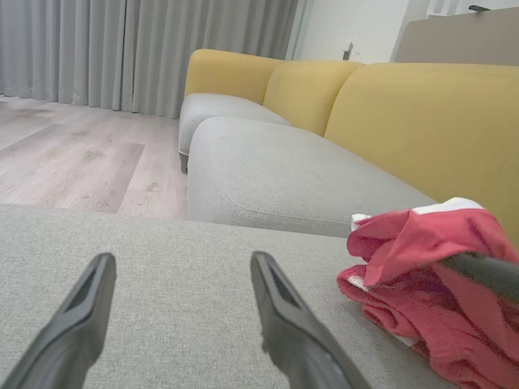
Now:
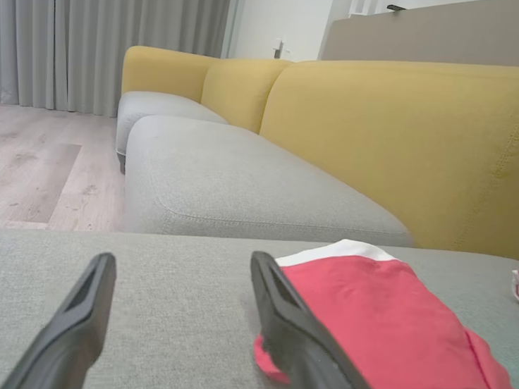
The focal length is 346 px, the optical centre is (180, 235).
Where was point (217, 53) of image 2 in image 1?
[282, 55]
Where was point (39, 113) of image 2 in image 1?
[107, 114]
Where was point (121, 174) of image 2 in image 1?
[183, 173]
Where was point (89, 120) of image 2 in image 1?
[151, 121]
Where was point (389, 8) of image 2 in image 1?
[471, 8]
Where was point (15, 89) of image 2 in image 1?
[85, 91]
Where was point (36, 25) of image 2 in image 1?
[107, 30]
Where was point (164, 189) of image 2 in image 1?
[233, 186]
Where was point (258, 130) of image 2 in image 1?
[323, 133]
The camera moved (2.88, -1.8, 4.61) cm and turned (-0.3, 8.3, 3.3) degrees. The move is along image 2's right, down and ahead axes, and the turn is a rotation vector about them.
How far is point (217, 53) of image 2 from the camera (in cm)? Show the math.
Same point in image 1: (282, 55)
Lens distortion: small
With the camera's turn undone = (282, 55) rotated by (0.3, -8.3, -3.3) degrees = (219, 54)
Parallax in x = 219 − 217 = 2 px, too small to triangulate
Depth ≈ 336.4 cm
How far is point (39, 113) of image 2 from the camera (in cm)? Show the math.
Same point in image 1: (107, 114)
Lens distortion: small
With the camera's turn undone = (107, 114) rotated by (0.3, -8.3, -3.3) degrees = (45, 113)
Parallax in x = 45 − 39 = 6 px, too small to triangulate
Depth ≈ 301.0 cm
